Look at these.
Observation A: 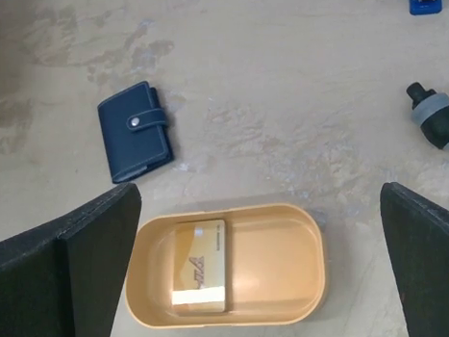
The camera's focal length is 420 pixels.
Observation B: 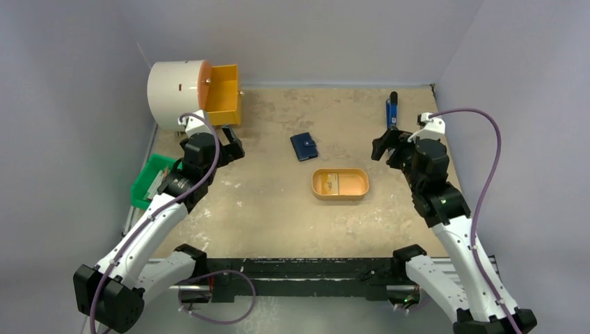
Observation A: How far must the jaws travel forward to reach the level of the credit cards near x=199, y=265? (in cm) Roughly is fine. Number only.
8
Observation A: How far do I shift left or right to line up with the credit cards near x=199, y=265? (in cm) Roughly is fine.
6 left
